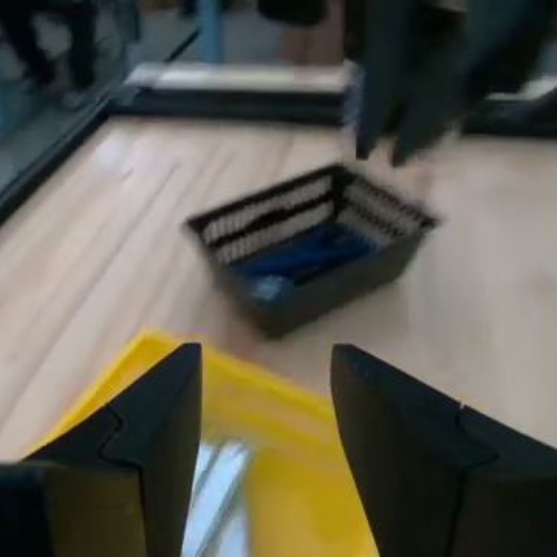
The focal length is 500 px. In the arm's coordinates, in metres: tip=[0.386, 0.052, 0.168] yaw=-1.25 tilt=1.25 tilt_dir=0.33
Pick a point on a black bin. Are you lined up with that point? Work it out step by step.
Black bin: pixel (336, 294)
Going straight down, the gripper lands: below the image
Error right in the image ≈ 0.060 m
Error up in the image ≈ 0.193 m
Image right, in the arm's axes = (cos(yaw), sin(yaw)) = (cos(-1.25), sin(-1.25)) = (0.315, -0.949)
Image up, in the arm's axes = (-sin(yaw), cos(yaw)) = (0.949, 0.315)
Move = error right × image right + error up × image up = 0.060 × (0.315, -0.949) + 0.193 × (0.949, 0.315) = (0.202, 0.004) m
New position = tip + move = (0.386, 0.052) + (0.202, 0.004) = (0.588, 0.056) m
Distance to move = √(0.202² + 0.004²) = 0.202 m
Lined up (within 0.02 m)? 0.202 ≥ 0.02, so no
